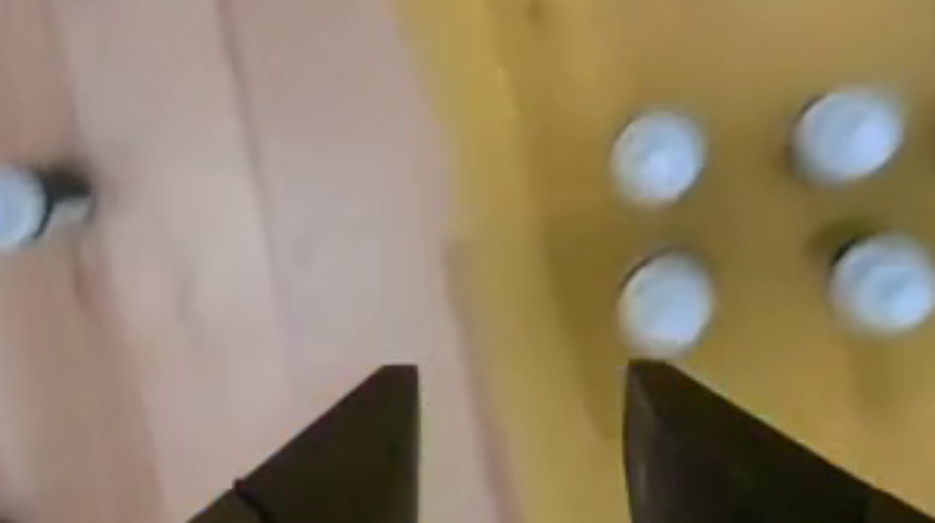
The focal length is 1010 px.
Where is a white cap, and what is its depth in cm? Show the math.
Pixel: (887, 289)
Edges: (849, 322), (923, 248)
Span in the image = √((923 - 849)² + (322 - 248)²) = 105 px
True span ≈ 2.0 cm
Depth = focal length · true span / span in the image = 1010 · 2.0 / 105 = 19.2 cm
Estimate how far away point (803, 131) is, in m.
0.20
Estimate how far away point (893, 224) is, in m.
0.23
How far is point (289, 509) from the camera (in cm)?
7.2
